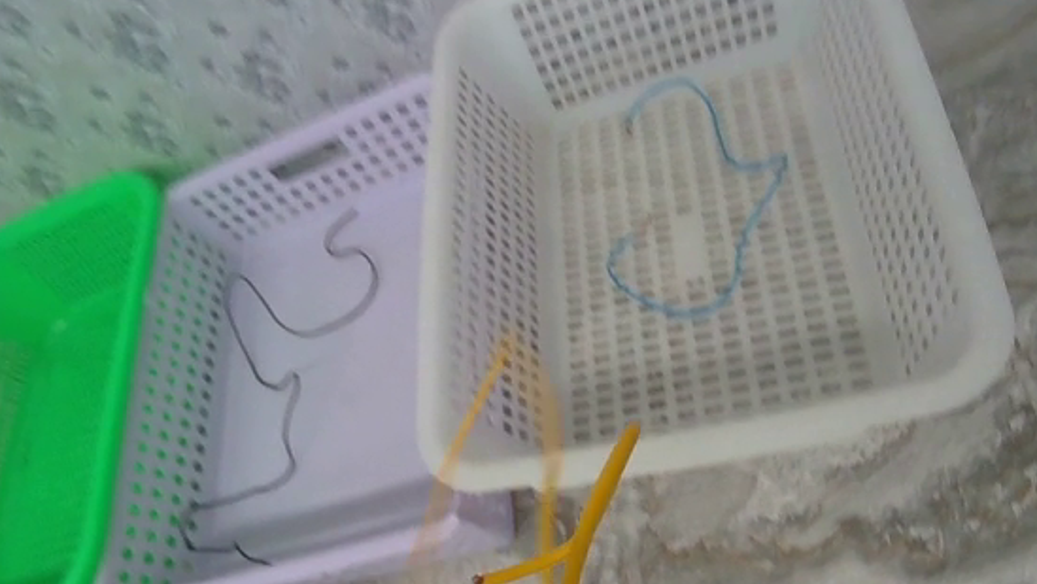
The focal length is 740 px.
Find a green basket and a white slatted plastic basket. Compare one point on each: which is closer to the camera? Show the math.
Green basket: pixel (44, 297), depth ≈ 68.0 cm
White slatted plastic basket: pixel (866, 318), depth ≈ 40.3 cm
Depths: 40.3 < 68.0
Closer to the camera: white slatted plastic basket
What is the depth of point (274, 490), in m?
0.52
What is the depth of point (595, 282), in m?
0.48
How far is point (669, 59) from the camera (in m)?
0.51
